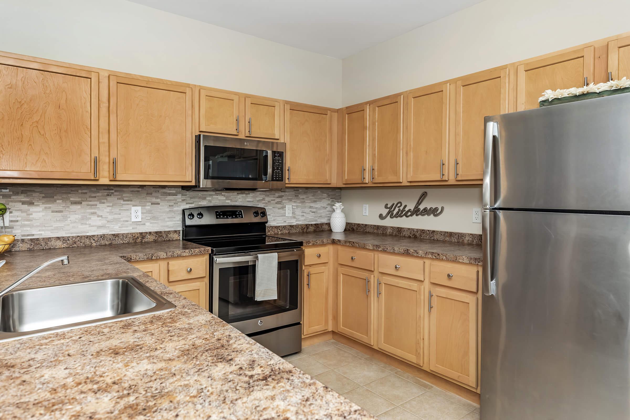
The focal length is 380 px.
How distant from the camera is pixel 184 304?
128 cm

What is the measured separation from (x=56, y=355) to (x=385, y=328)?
226 centimetres

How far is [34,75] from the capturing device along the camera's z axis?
2.20 m

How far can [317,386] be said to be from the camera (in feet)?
2.40

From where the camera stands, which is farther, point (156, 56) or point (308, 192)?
point (308, 192)

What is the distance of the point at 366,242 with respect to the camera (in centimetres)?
290

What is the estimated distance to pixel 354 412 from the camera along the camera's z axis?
2.11 feet

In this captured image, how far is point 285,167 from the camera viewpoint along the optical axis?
10.4 feet

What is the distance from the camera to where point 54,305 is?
1.44 meters

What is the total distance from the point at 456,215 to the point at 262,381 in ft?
8.11

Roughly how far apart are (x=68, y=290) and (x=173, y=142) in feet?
4.72

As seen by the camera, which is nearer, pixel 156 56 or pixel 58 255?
pixel 58 255

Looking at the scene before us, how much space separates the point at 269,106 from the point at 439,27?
1.47 m

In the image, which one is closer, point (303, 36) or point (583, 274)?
point (583, 274)

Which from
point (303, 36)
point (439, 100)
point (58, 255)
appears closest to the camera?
point (58, 255)

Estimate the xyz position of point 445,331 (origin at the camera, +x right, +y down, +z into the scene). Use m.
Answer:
(0.81, 0.76, 2.38)

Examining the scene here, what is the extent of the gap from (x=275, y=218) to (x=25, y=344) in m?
2.62

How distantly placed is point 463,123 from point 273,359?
7.11 feet

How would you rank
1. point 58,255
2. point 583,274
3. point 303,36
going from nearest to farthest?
point 583,274 → point 58,255 → point 303,36

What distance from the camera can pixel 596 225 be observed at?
5.11 feet

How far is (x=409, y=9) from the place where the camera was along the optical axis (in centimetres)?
285

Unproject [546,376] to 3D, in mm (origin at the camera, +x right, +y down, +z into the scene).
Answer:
(1033, 743, 1712)

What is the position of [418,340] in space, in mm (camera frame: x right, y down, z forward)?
(686, 871, 2559)
